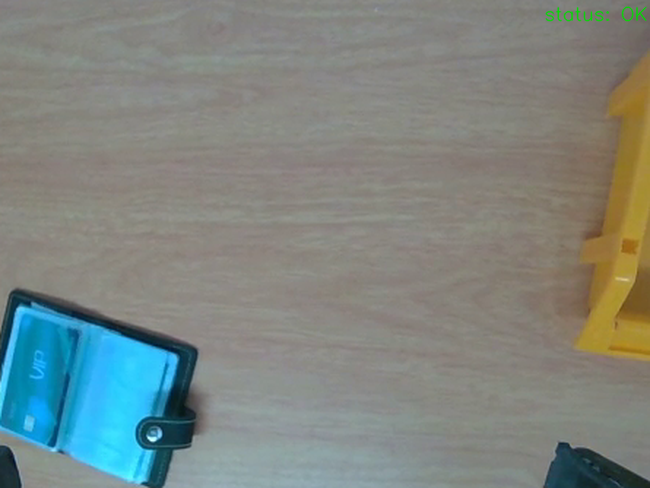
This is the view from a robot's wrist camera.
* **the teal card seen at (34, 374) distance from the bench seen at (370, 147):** 28.8 centimetres
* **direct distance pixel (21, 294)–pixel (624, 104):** 41.9 centimetres
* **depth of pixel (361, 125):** 38.7 centimetres
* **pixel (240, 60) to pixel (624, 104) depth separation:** 6.7 centimetres
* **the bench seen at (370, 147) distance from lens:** 38.5 centimetres
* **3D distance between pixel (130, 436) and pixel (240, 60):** 27.3 centimetres
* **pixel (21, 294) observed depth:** 41.5 centimetres
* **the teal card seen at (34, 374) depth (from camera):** 39.8 centimetres
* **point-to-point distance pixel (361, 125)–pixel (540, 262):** 14.2 centimetres
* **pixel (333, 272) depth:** 38.2 centimetres
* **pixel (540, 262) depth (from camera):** 36.3 centimetres
